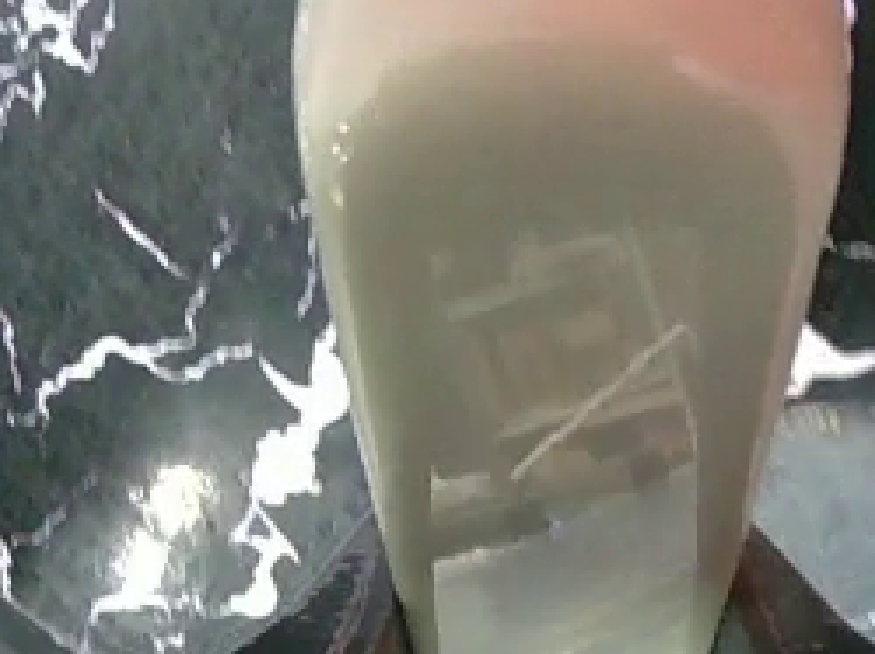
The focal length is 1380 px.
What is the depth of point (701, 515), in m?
0.10
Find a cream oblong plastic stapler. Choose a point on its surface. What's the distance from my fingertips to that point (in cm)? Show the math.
Where the fingertips would meet: pixel (571, 547), depth ≈ 14.9 cm
Cream oblong plastic stapler: pixel (568, 36), depth ≈ 6.3 cm
Forward = object depth − fingertip depth = 6.3 − 14.9 = -8.6 cm
Right of the fingertips ≈ 0.1 cm
Down from the fingertips ≈ -3.4 cm
Distance = √(forward² + right² + down²) = √((-8.6)² + 0.1² + (-3.4)²) = 9.2 cm
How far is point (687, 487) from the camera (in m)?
0.10
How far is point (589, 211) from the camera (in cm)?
7.1
